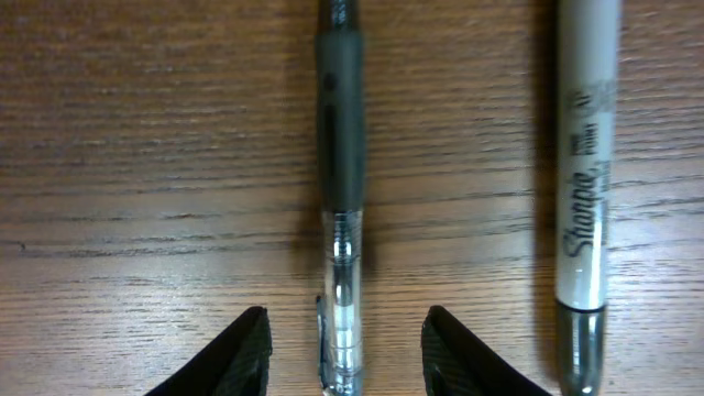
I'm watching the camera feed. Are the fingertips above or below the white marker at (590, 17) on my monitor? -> below
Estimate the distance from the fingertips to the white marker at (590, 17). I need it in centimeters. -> 9.0 cm
